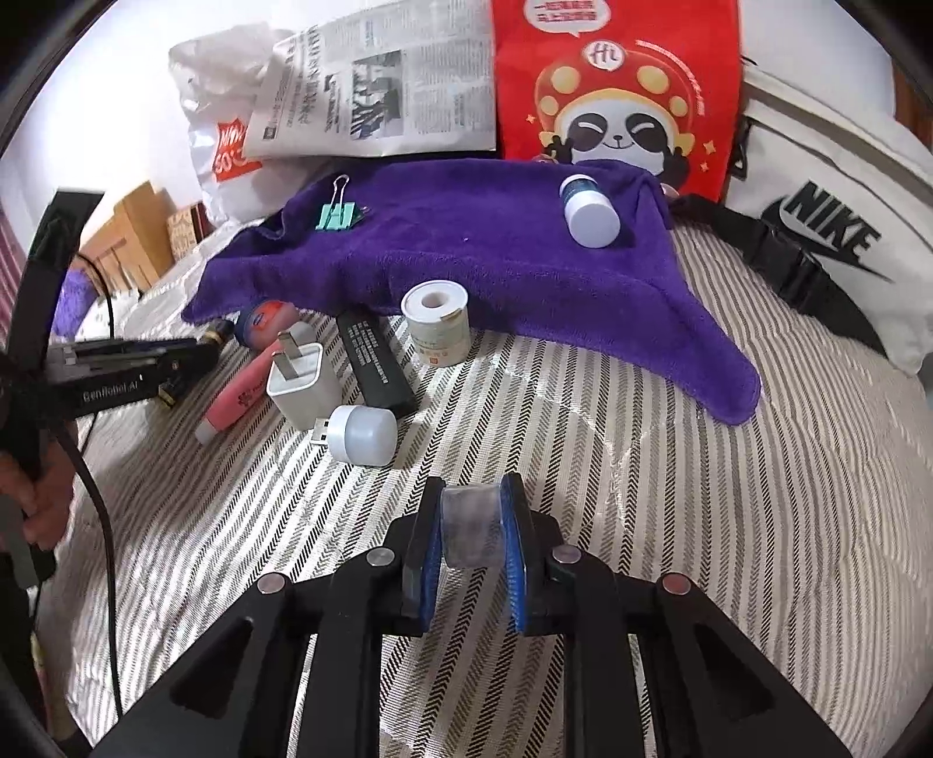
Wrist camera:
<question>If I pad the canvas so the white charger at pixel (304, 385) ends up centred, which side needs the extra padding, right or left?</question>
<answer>left</answer>
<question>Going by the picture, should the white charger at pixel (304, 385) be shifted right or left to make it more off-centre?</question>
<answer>left</answer>
